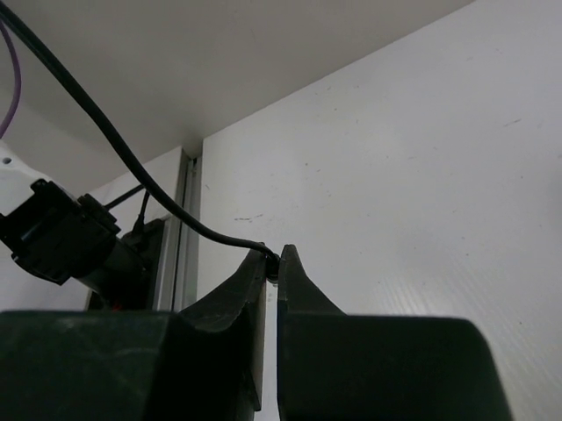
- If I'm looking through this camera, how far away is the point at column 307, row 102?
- 22 inches.
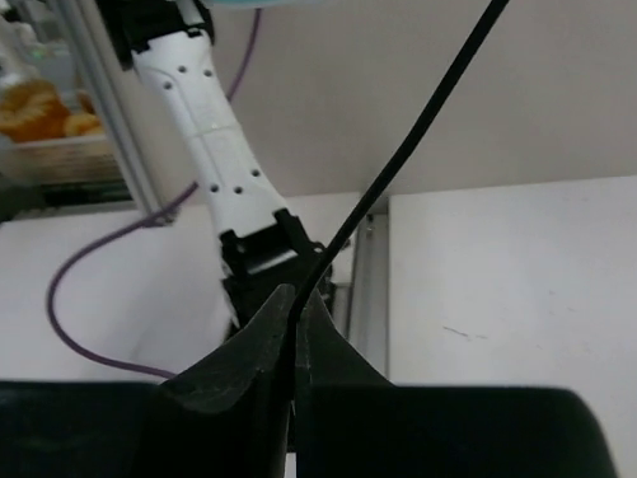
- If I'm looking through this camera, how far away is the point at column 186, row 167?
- 28 inches.
